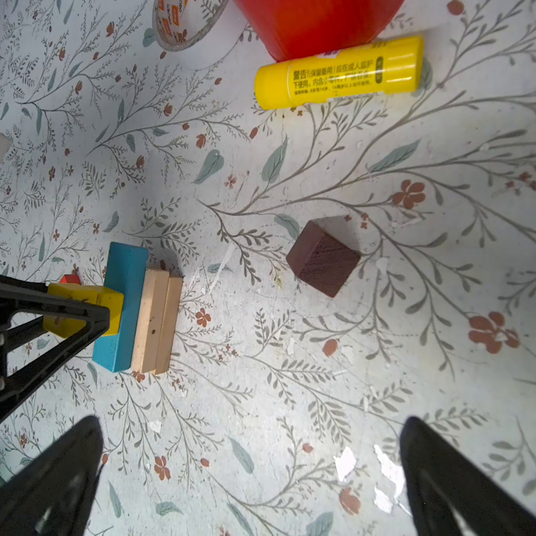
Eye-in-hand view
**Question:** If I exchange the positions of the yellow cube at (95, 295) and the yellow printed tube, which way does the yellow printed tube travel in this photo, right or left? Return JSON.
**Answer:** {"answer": "left"}

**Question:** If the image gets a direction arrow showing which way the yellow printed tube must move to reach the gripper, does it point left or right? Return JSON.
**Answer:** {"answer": "left"}

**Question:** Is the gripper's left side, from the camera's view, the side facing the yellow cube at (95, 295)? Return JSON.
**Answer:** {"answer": "yes"}

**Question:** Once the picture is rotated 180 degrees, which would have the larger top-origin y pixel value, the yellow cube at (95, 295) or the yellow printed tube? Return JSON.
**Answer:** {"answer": "the yellow printed tube"}

